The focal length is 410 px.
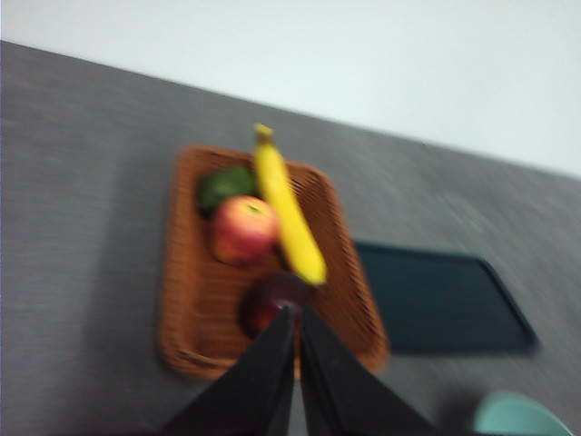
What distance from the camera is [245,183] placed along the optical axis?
1.537 ft

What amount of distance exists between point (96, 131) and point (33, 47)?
223 millimetres

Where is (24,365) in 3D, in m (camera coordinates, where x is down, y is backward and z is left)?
(0.111, -0.312, 0.206)

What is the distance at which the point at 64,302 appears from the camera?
359 mm

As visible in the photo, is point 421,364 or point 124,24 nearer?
point 421,364

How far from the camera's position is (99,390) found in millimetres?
319

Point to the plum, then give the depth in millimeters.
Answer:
[270,300], 351 millimeters

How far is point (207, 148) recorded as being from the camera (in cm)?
49.3

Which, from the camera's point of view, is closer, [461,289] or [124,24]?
[461,289]

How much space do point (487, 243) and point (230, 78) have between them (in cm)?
51.7

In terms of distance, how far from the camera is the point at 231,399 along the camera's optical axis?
0.248 ft

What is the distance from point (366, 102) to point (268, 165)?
1.338 ft

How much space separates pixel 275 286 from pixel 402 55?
1.867 ft

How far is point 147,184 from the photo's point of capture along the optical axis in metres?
0.500

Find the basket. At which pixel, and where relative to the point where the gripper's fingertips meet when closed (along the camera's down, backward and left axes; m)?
(185, 309), offset (0.047, -0.227, 0.096)

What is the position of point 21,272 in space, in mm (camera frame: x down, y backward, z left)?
(47, -364, 243)

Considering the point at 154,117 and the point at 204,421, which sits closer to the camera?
the point at 204,421

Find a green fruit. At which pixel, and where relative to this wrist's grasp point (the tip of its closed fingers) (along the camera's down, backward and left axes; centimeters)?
(226, 185), offset (-6.6, -33.2, 7.9)

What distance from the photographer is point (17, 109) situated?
519 millimetres

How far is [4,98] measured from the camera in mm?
524
